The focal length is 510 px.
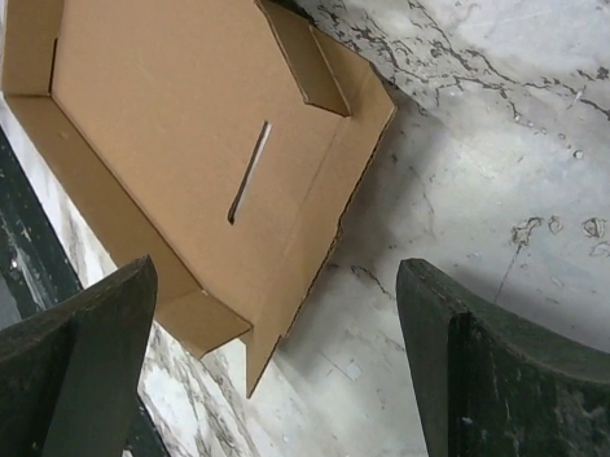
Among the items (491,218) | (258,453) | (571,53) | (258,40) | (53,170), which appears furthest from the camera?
(53,170)

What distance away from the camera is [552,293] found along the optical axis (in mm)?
137

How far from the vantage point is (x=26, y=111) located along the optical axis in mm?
312

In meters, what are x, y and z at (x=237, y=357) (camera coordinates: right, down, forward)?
(-0.031, 0.060, 0.240)

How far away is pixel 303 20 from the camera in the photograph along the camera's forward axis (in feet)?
0.567

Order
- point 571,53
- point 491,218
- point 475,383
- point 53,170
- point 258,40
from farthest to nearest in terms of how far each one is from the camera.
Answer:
1. point 53,170
2. point 258,40
3. point 491,218
4. point 571,53
5. point 475,383

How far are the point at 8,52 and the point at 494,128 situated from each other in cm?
29.6

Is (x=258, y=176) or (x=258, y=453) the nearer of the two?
(x=258, y=176)

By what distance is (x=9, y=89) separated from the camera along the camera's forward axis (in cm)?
31.6

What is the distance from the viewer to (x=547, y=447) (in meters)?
0.065

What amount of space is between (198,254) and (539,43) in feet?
0.556

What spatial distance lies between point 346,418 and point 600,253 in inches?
4.45

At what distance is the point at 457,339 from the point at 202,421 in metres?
0.209

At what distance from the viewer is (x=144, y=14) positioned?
0.242 meters

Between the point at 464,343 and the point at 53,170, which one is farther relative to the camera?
the point at 53,170

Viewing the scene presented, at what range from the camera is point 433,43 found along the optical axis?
0.481 feet

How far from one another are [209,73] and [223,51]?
0.50 inches

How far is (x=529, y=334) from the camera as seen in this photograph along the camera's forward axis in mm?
89

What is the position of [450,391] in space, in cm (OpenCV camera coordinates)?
(2.9, 3.2, 10.3)

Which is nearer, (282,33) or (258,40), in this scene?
(282,33)

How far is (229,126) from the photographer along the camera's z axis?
21.2 cm

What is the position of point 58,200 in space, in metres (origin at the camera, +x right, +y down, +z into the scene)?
(-0.176, -0.020, 0.361)
